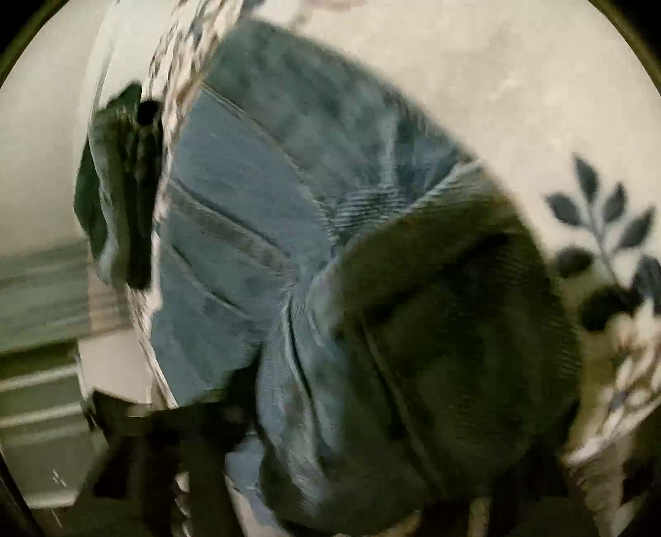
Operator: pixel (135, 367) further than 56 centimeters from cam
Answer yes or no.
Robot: Yes.
